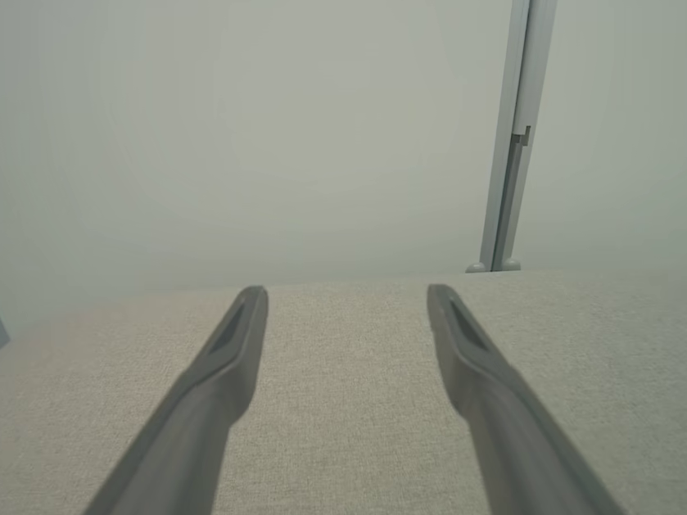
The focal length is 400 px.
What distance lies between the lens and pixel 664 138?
0.728 metres

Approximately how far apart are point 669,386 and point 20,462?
47.6cm

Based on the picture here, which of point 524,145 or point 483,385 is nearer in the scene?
point 483,385

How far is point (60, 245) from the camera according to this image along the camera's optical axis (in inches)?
28.29

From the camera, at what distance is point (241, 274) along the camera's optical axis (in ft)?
2.549

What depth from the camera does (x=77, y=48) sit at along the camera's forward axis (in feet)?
1.962

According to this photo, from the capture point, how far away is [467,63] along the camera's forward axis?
2.164ft

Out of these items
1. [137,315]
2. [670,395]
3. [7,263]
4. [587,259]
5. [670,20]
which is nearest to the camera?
[670,395]

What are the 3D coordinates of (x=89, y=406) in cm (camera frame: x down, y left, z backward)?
(11.6, 19.8, -30.9)

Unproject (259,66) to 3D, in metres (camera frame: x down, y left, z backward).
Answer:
(-0.300, 0.132, -0.636)

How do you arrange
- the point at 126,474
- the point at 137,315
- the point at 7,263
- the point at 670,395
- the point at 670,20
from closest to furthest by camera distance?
1. the point at 126,474
2. the point at 670,395
3. the point at 137,315
4. the point at 670,20
5. the point at 7,263

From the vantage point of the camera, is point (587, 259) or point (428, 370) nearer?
point (428, 370)

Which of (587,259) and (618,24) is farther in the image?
(587,259)

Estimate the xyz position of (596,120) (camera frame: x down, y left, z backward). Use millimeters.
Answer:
(-249, -460, -712)

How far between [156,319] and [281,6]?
0.489 metres

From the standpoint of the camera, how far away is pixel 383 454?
0.255 m

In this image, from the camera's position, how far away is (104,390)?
325mm

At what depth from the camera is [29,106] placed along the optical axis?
2.039 ft

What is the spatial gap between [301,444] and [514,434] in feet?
0.746

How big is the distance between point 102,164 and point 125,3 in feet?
0.806

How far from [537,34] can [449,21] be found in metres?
0.156

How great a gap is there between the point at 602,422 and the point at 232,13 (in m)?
0.678

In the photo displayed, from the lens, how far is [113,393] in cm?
32.2
